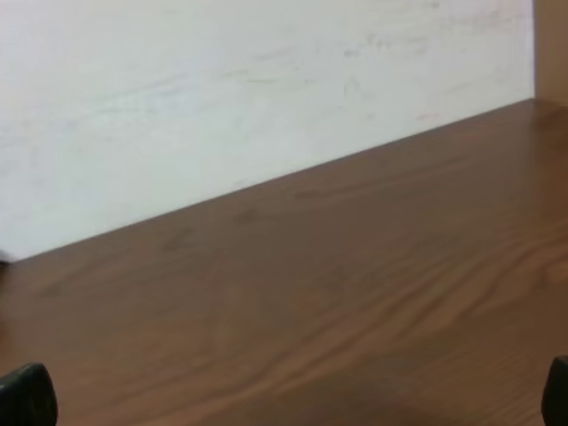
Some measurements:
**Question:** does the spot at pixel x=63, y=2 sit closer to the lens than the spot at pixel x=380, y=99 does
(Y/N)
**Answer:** Y.

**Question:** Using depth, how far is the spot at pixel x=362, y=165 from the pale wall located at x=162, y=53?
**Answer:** 10.8in.

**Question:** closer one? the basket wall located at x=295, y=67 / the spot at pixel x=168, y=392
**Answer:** Not in frame.

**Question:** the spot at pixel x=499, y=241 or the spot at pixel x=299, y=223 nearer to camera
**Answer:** The spot at pixel x=499, y=241.

